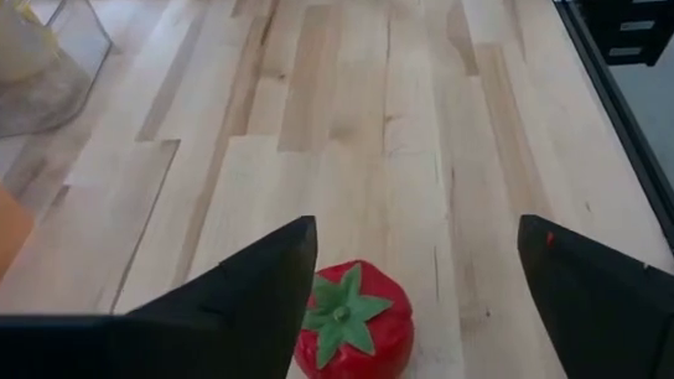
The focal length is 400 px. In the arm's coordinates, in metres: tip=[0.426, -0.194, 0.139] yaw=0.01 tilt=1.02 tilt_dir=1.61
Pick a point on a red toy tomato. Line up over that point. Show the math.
Red toy tomato: pixel (353, 346)
Where the gripper would land: (416, 339)
Offset right in the picture ≈ -0.028 m
Offset up in the picture ≈ -0.008 m
Picture right, in the arm's axes = (cos(yaw), sin(yaw)) = (cos(0.01), sin(0.01)) = (1.000, 0.010)
Picture up, in the arm's axes = (-sin(yaw), cos(yaw)) = (-0.010, 1.000)
Move = offset right * picture right + offset up * picture up = -0.028 * (1.000, 0.010) + (-0.008) * (-0.010, 1.000) = (-0.028, -0.008) m
Goal = tip + move = (0.426, -0.194) + (-0.028, -0.008) = (0.398, -0.202) m
Distance to move = sqrt((-0.028)^2 + (-0.008)^2) = 0.029 m
Lined up to begin with (within 0.02 m)? 0.029 >= 0.02, so no
